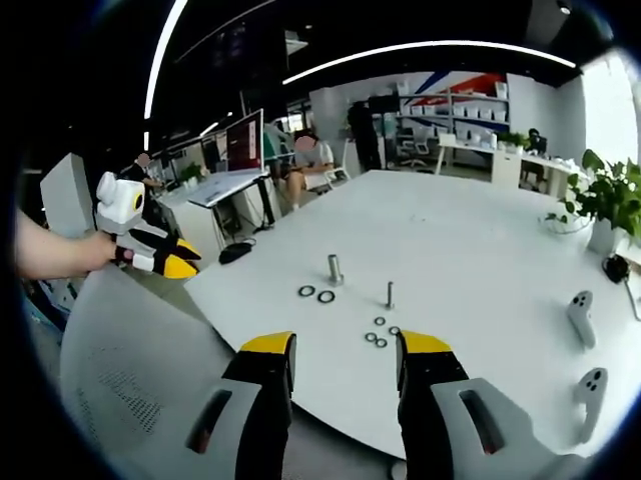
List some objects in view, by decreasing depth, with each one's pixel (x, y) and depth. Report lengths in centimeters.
1. white desk: [188, 210]; 167.3 cm
2. computer monitor: [244, 138]; 72.2 cm
3. small metal bolt: [337, 278]; 41.1 cm
4. white desk: [375, 397]; 21.3 cm

